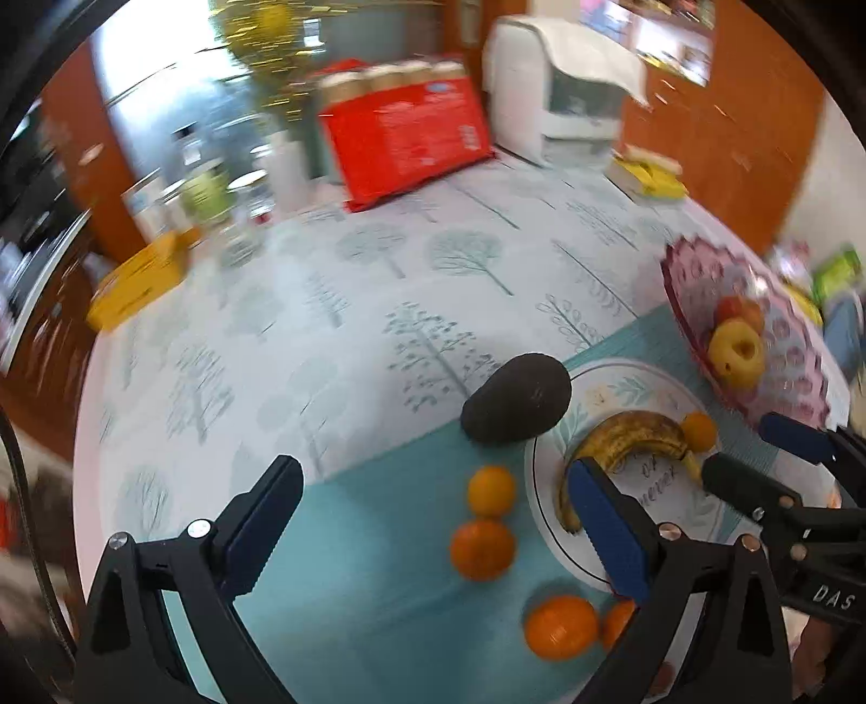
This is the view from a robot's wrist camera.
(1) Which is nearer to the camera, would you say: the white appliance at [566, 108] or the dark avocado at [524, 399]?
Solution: dark avocado
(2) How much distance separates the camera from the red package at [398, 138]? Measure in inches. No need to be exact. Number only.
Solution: 15
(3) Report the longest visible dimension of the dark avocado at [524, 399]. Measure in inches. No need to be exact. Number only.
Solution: 3
